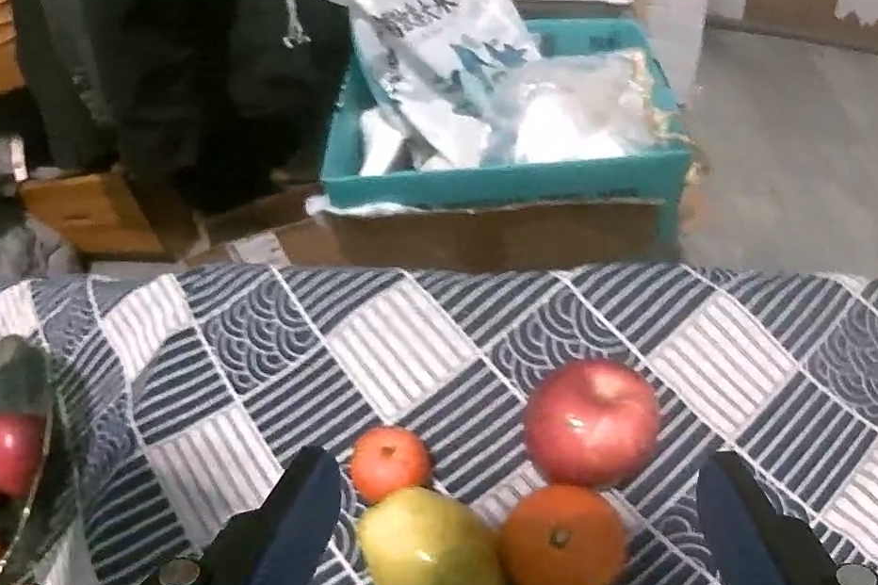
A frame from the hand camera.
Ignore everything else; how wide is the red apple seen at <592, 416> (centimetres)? 6.9
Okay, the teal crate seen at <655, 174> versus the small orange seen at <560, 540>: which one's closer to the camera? small orange
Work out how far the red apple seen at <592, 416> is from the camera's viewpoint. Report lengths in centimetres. 28.3
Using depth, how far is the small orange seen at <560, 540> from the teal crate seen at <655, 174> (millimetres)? 372
